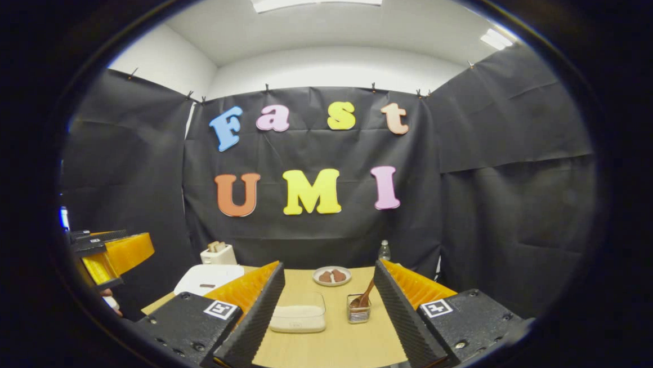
point-to-point distance the holder @ [358, 315]–point [254, 154]:
1135 mm
the holder @ [358, 315] camera depth:
447 mm
which nearer point [420, 203] vs point [349, 269]:
Point [349, 269]
point [254, 154] z distance from camera:
1104 mm
lens-to-point [336, 223] distance:
1067 mm
point [349, 269] / point [211, 163] distance:
1143 mm
point [319, 173] range from camera:
1131 mm
